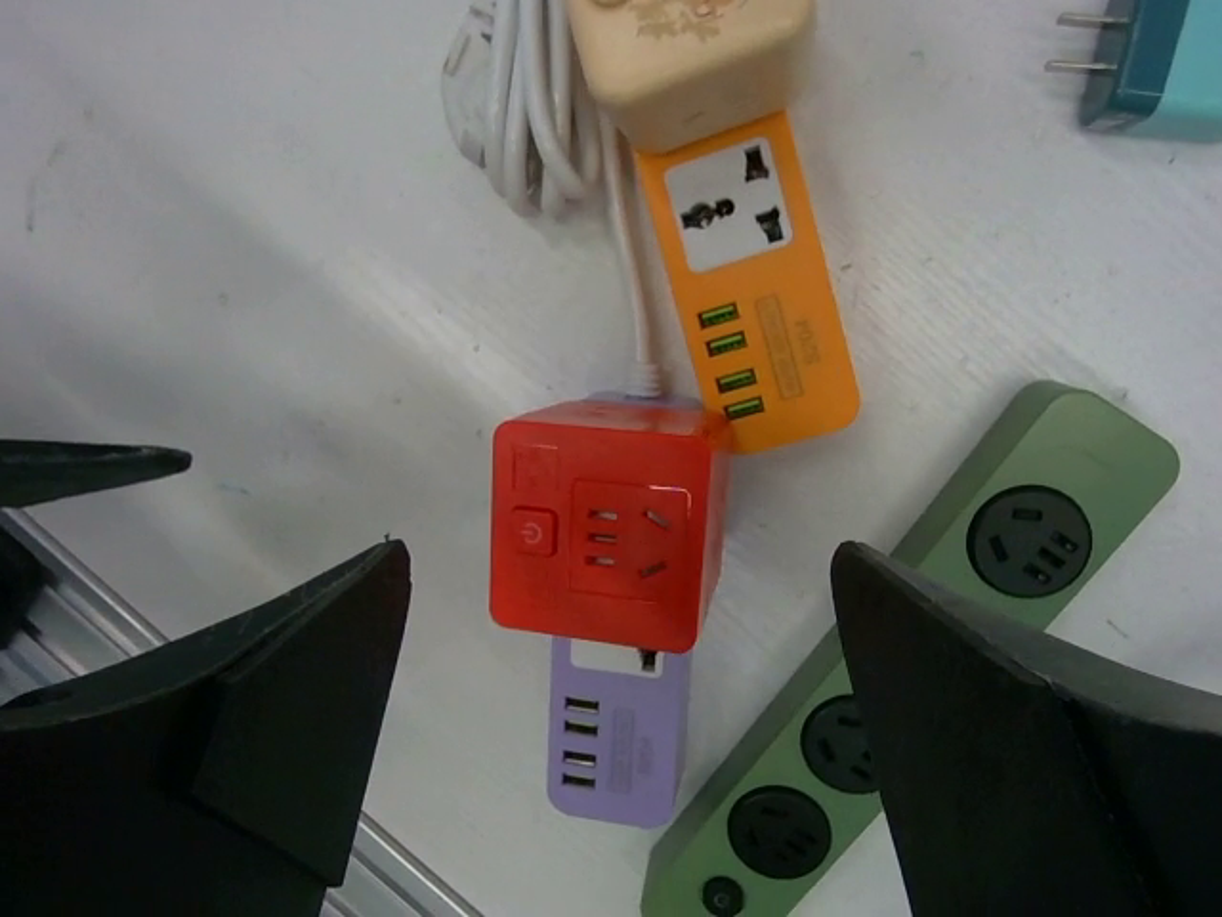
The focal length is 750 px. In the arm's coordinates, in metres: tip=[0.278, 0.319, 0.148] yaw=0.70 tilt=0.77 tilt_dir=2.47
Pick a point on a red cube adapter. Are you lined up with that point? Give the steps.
Red cube adapter: at (608, 486)
Where the gripper would land if lowered vertically: (655, 518)
Gap right in the picture ~ -0.012 m
Gap up in the picture ~ 0.009 m
Picture right, in the arm's axes = (cos(yaw), sin(yaw)) = (cos(0.70), sin(0.70)) = (0.765, 0.644)
Picture up, in the arm's axes = (-sin(yaw), cos(yaw)) = (-0.644, 0.765)
Move = gap right * picture right + gap up * picture up = -0.012 * (0.765, 0.644) + 0.009 * (-0.644, 0.765) = (-0.015, -0.001) m
Goal = tip + move = (0.278, 0.319) + (-0.015, -0.001) = (0.263, 0.318) m
Length of the move = sqrt((-0.015)**2 + (-0.001)**2) = 0.015 m
Lined up (within 0.02 m)? 0.015 < 0.02, so yes
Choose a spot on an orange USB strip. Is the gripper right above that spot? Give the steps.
Orange USB strip: at (728, 199)
Where the gripper would land if lowered vertically: (655, 518)
Gap right in the picture ~ 0.015 m
Gap up in the picture ~ 0.092 m
Picture right, in the arm's axes = (cos(yaw), sin(yaw)) = (cos(0.70), sin(0.70)) = (0.765, 0.644)
Picture up, in the arm's axes = (-sin(yaw), cos(yaw)) = (-0.644, 0.765)
Move = gap right * picture right + gap up * picture up = 0.015 * (0.765, 0.644) + 0.092 * (-0.644, 0.765) = (-0.048, 0.080) m
Goal = tip + move = (0.278, 0.319) + (-0.048, 0.080) = (0.230, 0.399) m
Length of the move = sqrt((-0.048)**2 + 0.080**2) = 0.093 m
Lined up (within 0.02 m)? 0.093 >= 0.02, so no
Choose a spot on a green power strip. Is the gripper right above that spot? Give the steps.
Green power strip: at (1066, 472)
Where the gripper would land if lowered vertically: (655, 518)
Gap right in the picture ~ 0.120 m
Gap up in the picture ~ 0.007 m
Picture right, in the arm's axes = (cos(yaw), sin(yaw)) = (cos(0.70), sin(0.70)) = (0.765, 0.644)
Picture up, in the arm's axes = (-sin(yaw), cos(yaw)) = (-0.644, 0.765)
Move = gap right * picture right + gap up * picture up = 0.120 * (0.765, 0.644) + 0.007 * (-0.644, 0.765) = (0.087, 0.083) m
Goal = tip + move = (0.278, 0.319) + (0.087, 0.083) = (0.365, 0.402) m
Length of the move = sqrt(0.087**2 + 0.083**2) = 0.120 m
Lined up (within 0.02 m)? 0.120 >= 0.02, so no
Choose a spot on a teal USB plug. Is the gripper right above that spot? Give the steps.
Teal USB plug: at (1156, 67)
Where the gripper would land if lowered vertically: (655, 518)
Gap right in the picture ~ 0.135 m
Gap up in the picture ~ 0.124 m
Picture right, in the arm's axes = (cos(yaw), sin(yaw)) = (cos(0.70), sin(0.70)) = (0.765, 0.644)
Picture up, in the arm's axes = (-sin(yaw), cos(yaw)) = (-0.644, 0.765)
Move = gap right * picture right + gap up * picture up = 0.135 * (0.765, 0.644) + 0.124 * (-0.644, 0.765) = (0.023, 0.182) m
Goal = tip + move = (0.278, 0.319) + (0.023, 0.182) = (0.301, 0.501) m
Length of the move = sqrt(0.023**2 + 0.182**2) = 0.183 m
Lined up (within 0.02 m)? 0.183 >= 0.02, so no
